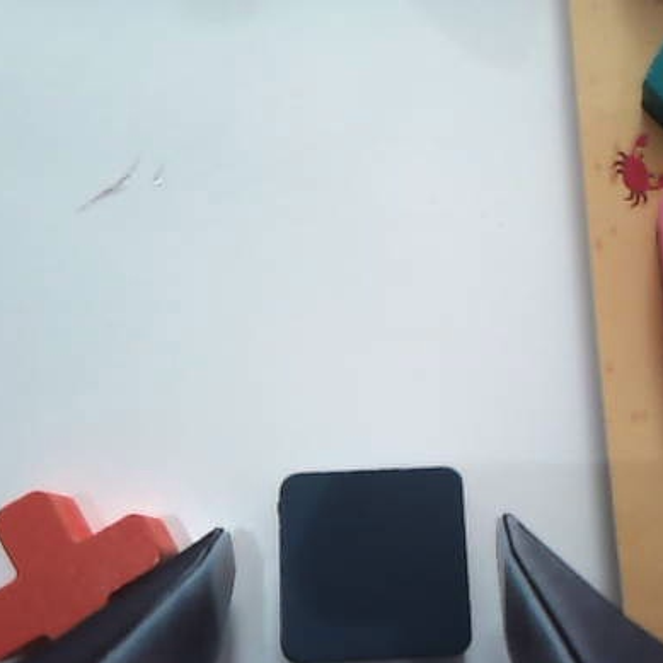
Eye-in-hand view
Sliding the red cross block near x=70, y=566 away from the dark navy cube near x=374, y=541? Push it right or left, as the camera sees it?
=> left
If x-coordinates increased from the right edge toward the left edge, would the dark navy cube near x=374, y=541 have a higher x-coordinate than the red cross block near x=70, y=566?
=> no
